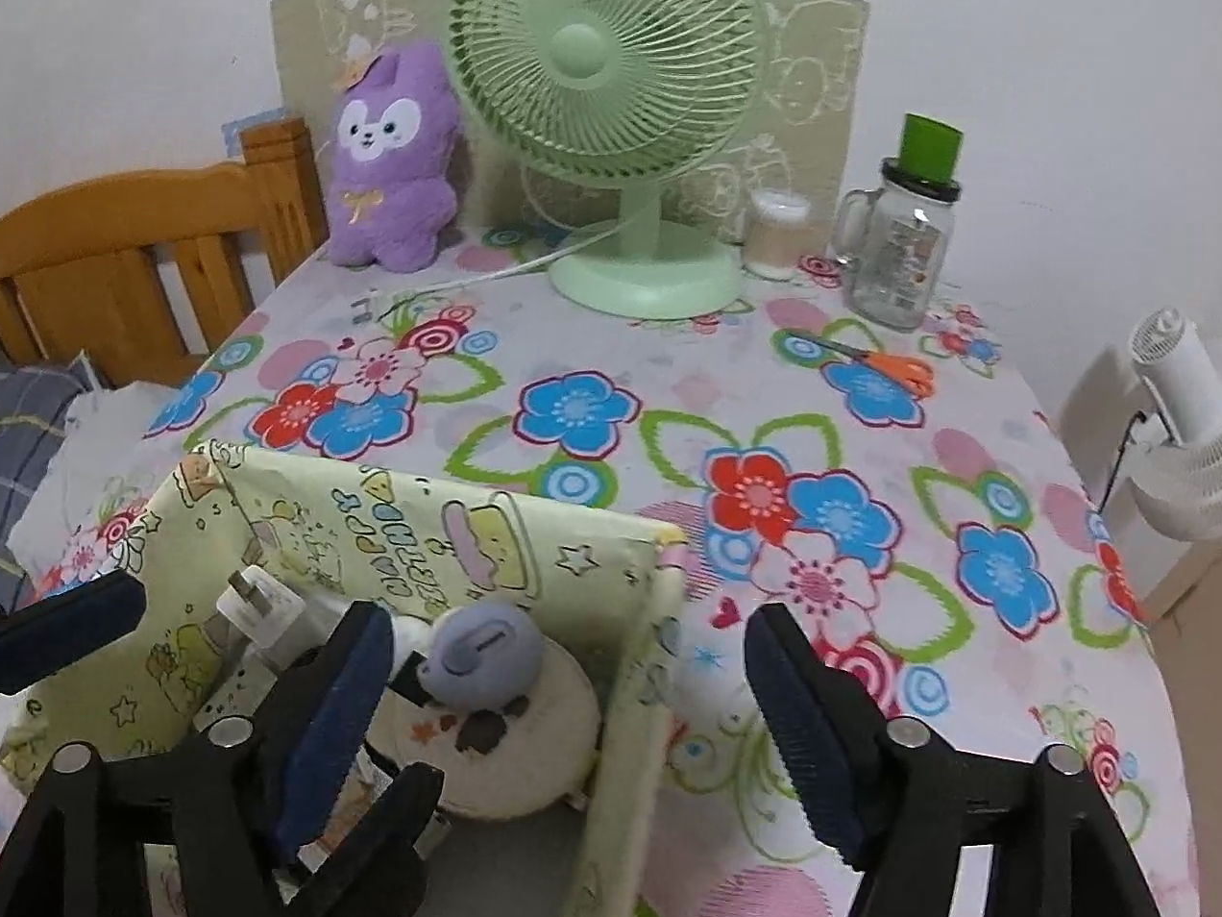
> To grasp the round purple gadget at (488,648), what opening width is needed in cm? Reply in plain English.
Looks like 3.8cm.
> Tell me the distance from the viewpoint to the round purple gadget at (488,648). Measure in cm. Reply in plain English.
Roughly 19.4cm.
